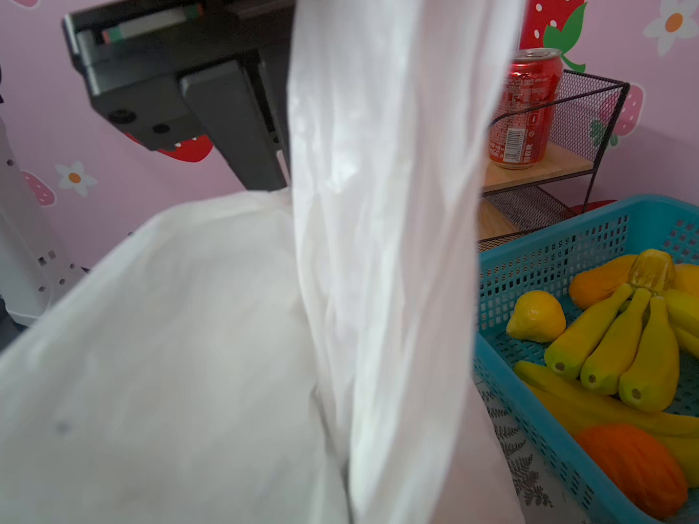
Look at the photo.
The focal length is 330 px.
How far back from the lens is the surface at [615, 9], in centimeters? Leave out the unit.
46
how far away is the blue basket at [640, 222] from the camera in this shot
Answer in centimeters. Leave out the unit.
45
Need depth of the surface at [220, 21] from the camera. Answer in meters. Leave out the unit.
0.09
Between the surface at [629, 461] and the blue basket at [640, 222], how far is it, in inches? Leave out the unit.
13
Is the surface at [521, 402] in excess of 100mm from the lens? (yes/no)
Yes
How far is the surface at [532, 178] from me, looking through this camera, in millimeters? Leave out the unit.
395
